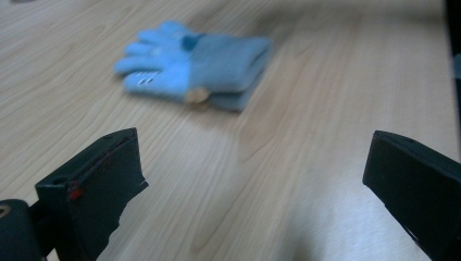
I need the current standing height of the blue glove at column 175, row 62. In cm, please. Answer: Roughly 3.3 centimeters.
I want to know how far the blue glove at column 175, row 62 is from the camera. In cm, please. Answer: Roughly 19.9 centimeters.
